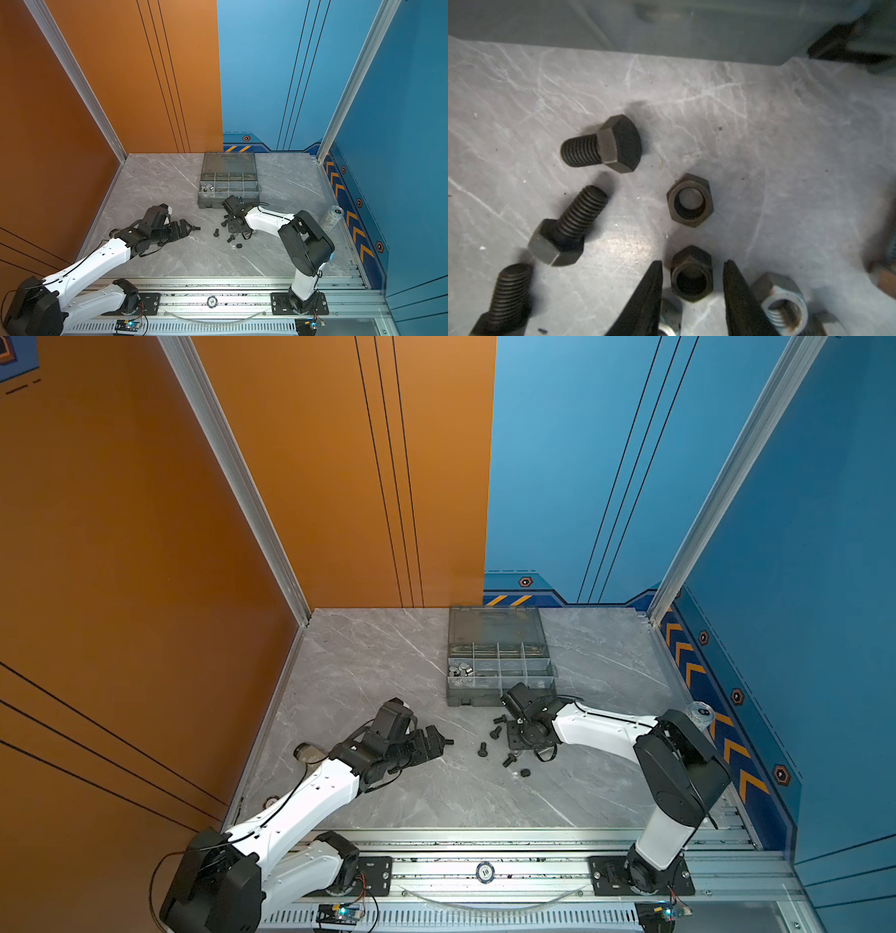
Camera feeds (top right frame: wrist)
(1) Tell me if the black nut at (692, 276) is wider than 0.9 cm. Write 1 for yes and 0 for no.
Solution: 1
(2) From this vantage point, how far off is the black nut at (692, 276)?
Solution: 97 mm
